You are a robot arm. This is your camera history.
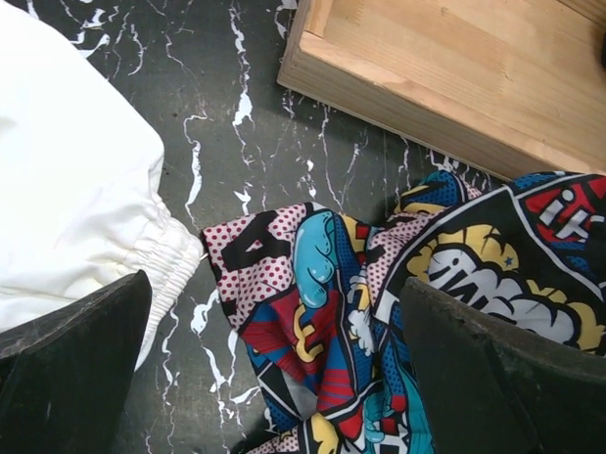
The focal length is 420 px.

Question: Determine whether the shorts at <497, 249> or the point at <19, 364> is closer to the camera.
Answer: point at <19, 364>

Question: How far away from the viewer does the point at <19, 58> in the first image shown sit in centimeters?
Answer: 24.4

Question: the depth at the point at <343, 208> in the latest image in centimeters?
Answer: 34.8

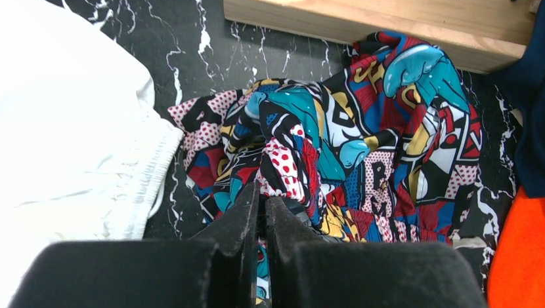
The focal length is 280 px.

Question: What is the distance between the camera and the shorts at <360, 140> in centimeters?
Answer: 28.4

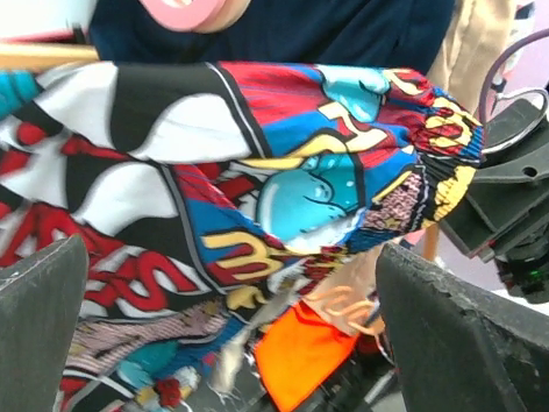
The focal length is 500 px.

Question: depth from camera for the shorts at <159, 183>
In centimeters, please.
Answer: 21.8

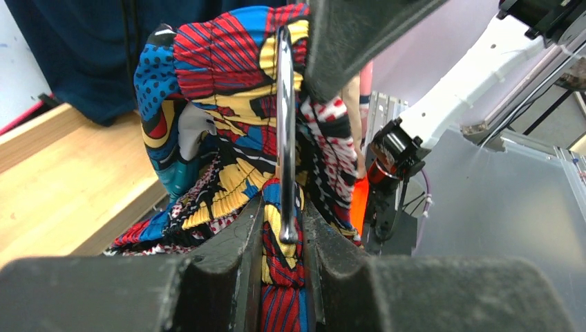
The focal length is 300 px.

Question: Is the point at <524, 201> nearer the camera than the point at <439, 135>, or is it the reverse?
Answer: point at <439, 135>

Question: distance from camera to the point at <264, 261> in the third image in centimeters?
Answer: 24.4

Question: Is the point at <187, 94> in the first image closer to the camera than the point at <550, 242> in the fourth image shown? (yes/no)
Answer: yes

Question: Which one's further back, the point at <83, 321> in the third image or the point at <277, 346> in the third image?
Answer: point at <277, 346> in the third image

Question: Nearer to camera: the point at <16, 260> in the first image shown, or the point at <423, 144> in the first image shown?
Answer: point at <16, 260> in the first image shown

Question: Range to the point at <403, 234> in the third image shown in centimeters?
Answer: 28.4

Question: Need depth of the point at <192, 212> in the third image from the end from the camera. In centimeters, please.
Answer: 31.9

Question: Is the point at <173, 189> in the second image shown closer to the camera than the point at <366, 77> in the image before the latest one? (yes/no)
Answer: no

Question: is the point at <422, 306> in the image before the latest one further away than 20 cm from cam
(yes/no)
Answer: no

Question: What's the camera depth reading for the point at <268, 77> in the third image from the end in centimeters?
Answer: 33.9

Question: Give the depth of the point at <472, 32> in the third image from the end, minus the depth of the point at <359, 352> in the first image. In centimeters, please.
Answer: 8.6

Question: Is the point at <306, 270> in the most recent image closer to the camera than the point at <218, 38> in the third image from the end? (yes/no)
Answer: yes

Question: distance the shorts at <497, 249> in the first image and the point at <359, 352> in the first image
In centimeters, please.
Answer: 11.1

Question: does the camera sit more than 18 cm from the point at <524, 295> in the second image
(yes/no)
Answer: yes

